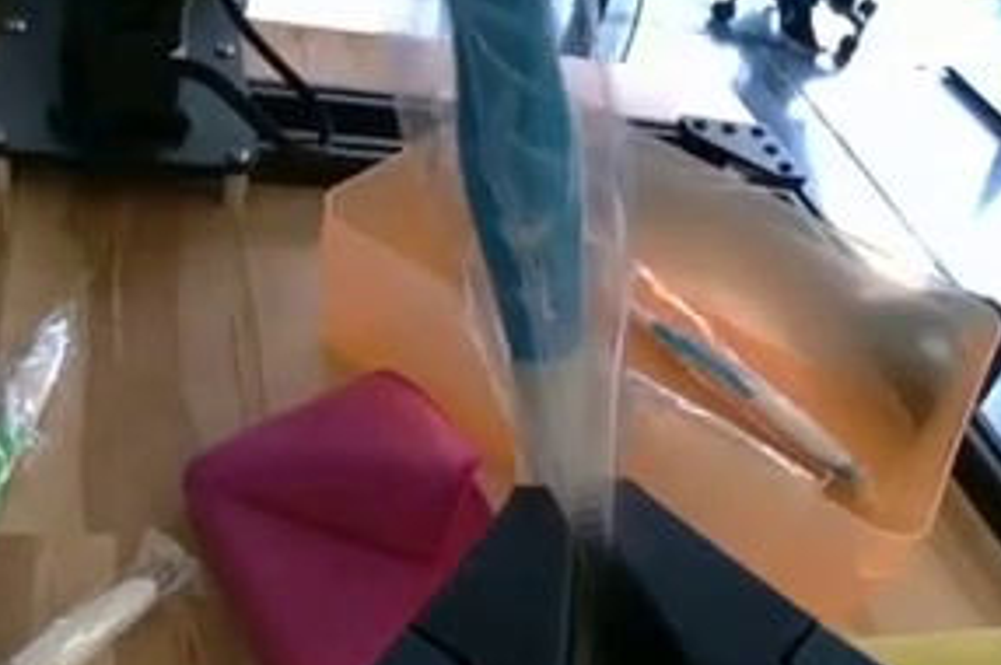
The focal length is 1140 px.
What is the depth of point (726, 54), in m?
3.219
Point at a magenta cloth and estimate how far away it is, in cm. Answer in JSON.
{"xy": [337, 505], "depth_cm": 38.5}
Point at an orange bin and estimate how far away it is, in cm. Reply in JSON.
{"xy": [859, 334], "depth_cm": 54.6}
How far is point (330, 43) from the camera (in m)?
0.693
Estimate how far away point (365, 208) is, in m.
0.466
